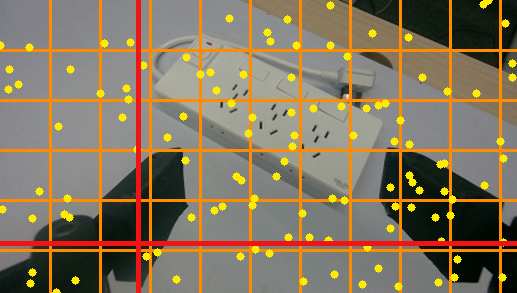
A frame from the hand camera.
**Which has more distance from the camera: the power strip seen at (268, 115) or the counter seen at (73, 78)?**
the counter

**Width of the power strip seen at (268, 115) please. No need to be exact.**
about 3 inches

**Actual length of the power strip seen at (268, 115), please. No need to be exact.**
about 8 inches

